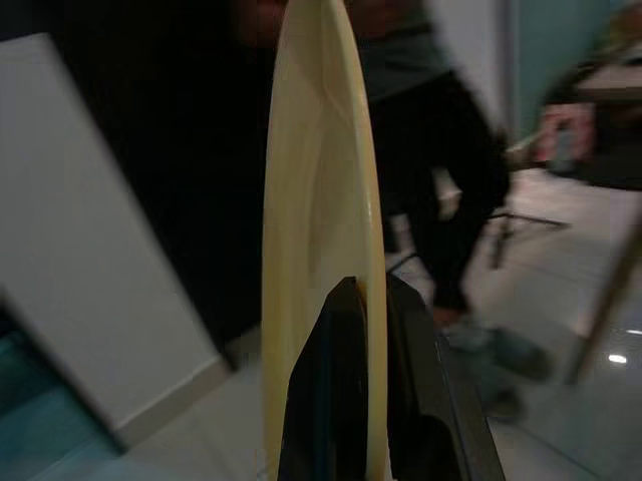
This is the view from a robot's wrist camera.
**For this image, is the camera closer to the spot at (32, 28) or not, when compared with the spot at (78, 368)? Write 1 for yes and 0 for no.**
1

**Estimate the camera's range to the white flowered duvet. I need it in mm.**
I'd need a view that shows the white flowered duvet, and this one doesn't.

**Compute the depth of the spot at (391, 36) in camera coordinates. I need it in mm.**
842 mm

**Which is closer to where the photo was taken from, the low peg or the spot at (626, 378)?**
There isn't a low peg in this view.

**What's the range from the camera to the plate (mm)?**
159 mm

